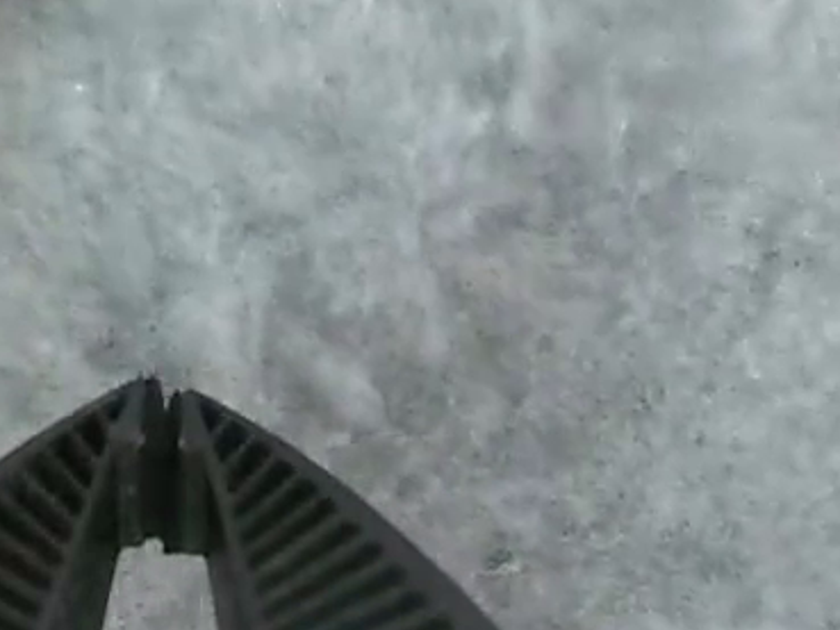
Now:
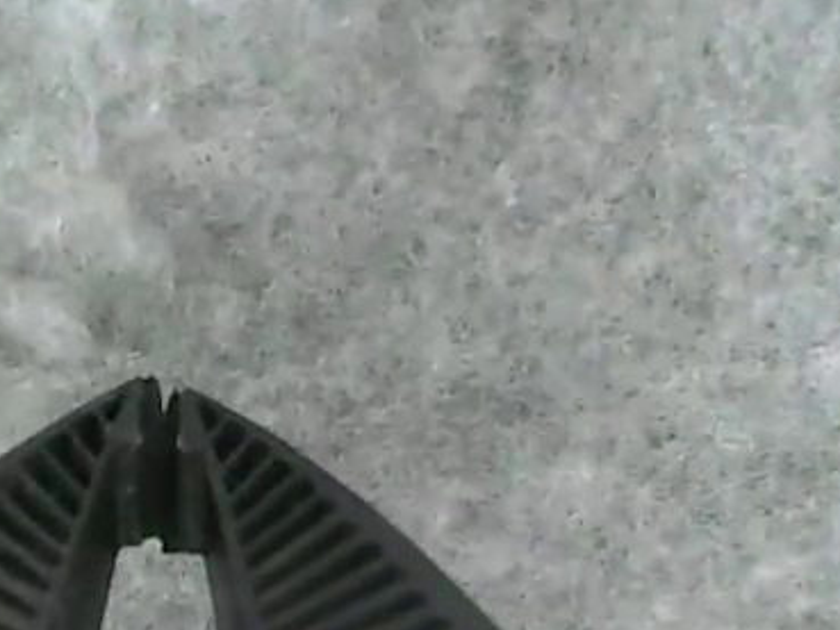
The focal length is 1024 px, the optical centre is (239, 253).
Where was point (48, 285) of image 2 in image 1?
[324, 343]
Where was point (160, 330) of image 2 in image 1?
[411, 407]
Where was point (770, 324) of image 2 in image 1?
out of view
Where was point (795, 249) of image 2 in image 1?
out of view
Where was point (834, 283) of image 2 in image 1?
out of view
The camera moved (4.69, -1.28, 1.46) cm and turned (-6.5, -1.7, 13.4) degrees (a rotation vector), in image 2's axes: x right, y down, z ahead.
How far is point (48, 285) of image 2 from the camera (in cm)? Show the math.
Same point in image 1: (324, 343)
Lens distortion: small
Without the rotation = (324, 343) rotated by (6.5, 1.7, -13.4) degrees = (359, 202)
Parallax in x = 359 − 48 = 311 px
Pixels from centre = 359 − 239 = 120 px
Depth = (focal length × move right − pixels from centre × move ahead) ÷ parallax = (1024 × 4.69 − 120 × 1.46) ÷ 311 = (4802.56 − 175.2) ÷ 311 = 4627.36 ÷ 311 = 14.9 cm
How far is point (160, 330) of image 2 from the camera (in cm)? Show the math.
Same point in image 1: (411, 407)
Lens distortion: small
Without the rotation = (411, 407) rotated by (6.5, 1.7, -13.4) degrees = (458, 244)
Parallax in x = 458 − 160 = 298 px
Pixels from centre = 458 − 239 = 219 px
Depth = (focal length × move right − pixels from centre × move ahead) ÷ parallax = (1024 × 4.69 − 219 × 1.46) ÷ 298 = (4802.56 − 319.74) ÷ 298 = 4482.82 ÷ 298 = 15.0 cm
